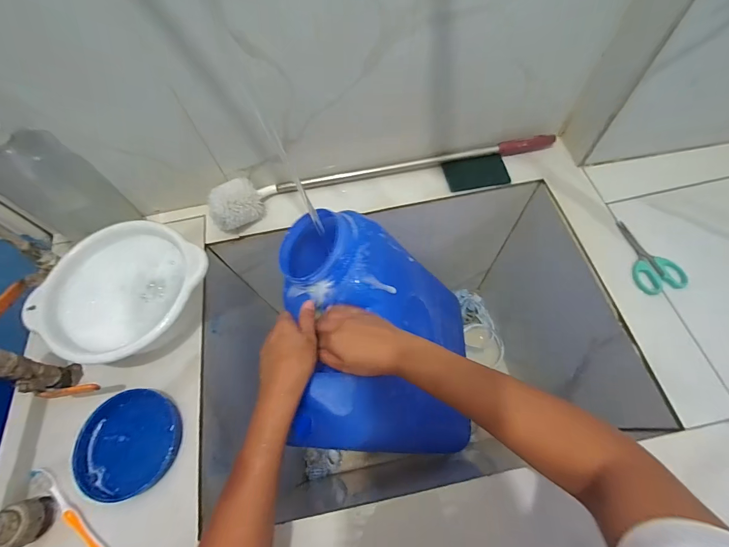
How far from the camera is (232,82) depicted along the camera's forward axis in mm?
458

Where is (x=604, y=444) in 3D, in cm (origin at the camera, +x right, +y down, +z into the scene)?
(19.9, 14.1, 29.0)

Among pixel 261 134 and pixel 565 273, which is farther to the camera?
pixel 565 273

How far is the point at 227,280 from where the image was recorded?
0.620 metres

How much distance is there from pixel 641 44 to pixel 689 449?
493 mm

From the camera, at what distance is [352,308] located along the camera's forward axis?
0.448 m

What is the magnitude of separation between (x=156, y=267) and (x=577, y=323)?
2.199 feet

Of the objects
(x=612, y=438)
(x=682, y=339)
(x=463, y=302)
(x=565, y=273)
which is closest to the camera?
(x=612, y=438)

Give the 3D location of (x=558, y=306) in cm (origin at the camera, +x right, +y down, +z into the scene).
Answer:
(35.5, 6.1, 63.8)

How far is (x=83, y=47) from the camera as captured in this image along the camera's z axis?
47.8 cm

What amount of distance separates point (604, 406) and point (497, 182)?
1.320 ft

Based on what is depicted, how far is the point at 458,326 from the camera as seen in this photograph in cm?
68.3

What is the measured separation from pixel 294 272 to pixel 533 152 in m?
0.466

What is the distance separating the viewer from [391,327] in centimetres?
40.6

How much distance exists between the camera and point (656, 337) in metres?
0.467

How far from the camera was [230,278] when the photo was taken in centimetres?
63.4

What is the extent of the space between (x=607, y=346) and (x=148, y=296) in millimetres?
676

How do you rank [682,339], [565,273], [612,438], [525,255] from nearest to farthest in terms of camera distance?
1. [612,438]
2. [682,339]
3. [565,273]
4. [525,255]

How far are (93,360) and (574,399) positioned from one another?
2.409ft

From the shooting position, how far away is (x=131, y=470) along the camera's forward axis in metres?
0.434

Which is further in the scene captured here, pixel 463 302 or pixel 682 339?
pixel 463 302

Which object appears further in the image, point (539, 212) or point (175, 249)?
point (539, 212)

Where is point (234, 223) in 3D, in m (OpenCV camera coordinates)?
(-0.207, -0.080, 0.557)
